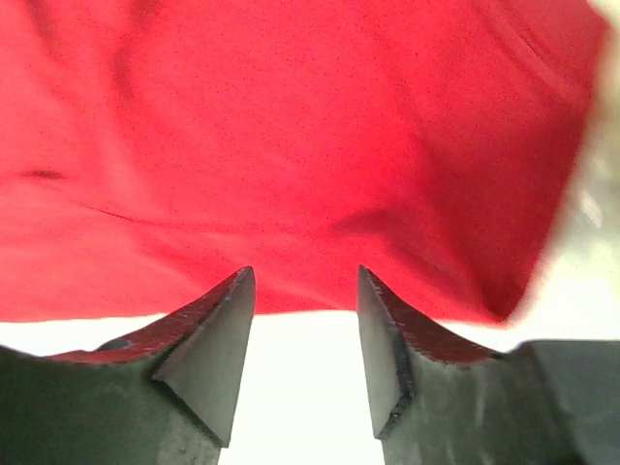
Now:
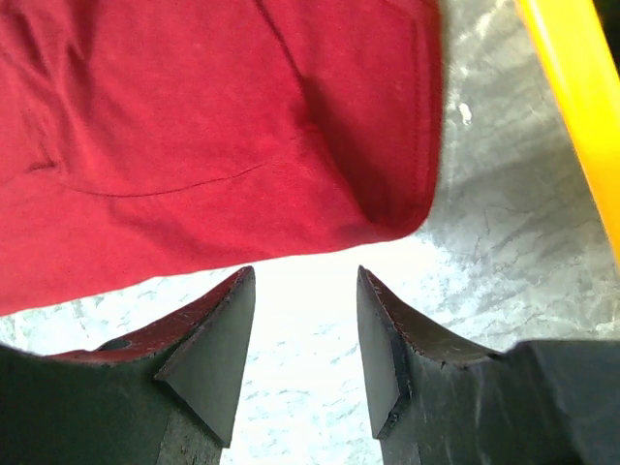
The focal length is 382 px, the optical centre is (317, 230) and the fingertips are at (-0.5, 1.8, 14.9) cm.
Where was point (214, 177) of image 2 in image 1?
[284, 222]
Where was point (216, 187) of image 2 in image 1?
[285, 233]
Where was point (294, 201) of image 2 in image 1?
[379, 264]
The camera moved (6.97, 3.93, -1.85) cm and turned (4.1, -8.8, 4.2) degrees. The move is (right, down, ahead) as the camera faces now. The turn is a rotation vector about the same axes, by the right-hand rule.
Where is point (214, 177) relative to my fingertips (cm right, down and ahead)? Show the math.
Same point in image 1: (284, 222)
Lens distortion: small
Corrected for the turn = (284, 222) rotated by (-4.1, 8.8, -4.2) degrees = (343, 250)
Shift in x = 343 - 214 = 129 px
Pixels from centre = 343 - 317 = 26 px
Depth = (focal length · move right - pixels from centre · move ahead) / shift = (382 · 6.97 - 26 · (-1.85)) / 129 = (2662.54 - (-48.1)) / 129 = 2710.64 / 129 = 21.0 cm
Right of the camera = (x - centre x) · depth / focal length = (214 - 317) · 21.0 / 382 = -5.7 cm
Down from the camera = (y - centre y) · depth / focal length = (177 - 230) · 21.0 / 382 = -2.9 cm
Offset = (right, down, depth) - fingertips = (-5.7, -2.9, 21.0) - (-0.5, 1.8, 14.9) = (-5.2, -4.7, 6.1) cm
Between the fingers? no
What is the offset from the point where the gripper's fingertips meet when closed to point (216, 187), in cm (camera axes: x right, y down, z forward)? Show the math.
Same point in image 1: (285, 233)
Lens distortion: small
Corrected for the turn = (285, 233) rotated by (-4.1, 8.8, -4.2) degrees = (345, 261)
Shift in x = 345 - 216 = 129 px
Pixels from centre = 345 - 317 = 28 px
Depth = (focal length · move right - pixels from centre · move ahead) / shift = (382 · 6.97 - 28 · (-1.85)) / 129 = (2662.54 - (-51.8)) / 129 = 2714.34 / 129 = 21.0 cm
Right of the camera = (x - centre x) · depth / focal length = (216 - 317) · 21.0 / 382 = -5.6 cm
Down from the camera = (y - centre y) · depth / focal length = (187 - 230) · 21.0 / 382 = -2.4 cm
Offset = (right, down, depth) - fingertips = (-5.6, -2.4, 21.0) - (-0.5, 1.8, 14.9) = (-5.1, -4.2, 6.1) cm
Between the fingers? no
